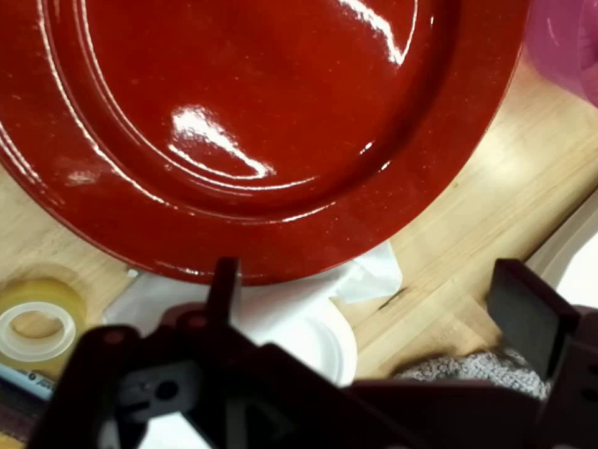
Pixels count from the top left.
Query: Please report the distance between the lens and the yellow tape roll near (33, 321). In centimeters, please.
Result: 21.8cm
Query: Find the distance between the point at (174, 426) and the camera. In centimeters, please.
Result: 27.3cm
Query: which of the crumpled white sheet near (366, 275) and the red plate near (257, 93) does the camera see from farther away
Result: The crumpled white sheet
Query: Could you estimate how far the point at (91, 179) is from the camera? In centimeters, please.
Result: 19.1cm
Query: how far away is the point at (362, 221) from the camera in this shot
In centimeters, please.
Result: 25.4cm
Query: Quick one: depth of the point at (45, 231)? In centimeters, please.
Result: 20.8cm
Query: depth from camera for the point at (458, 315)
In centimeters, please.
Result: 36.0cm
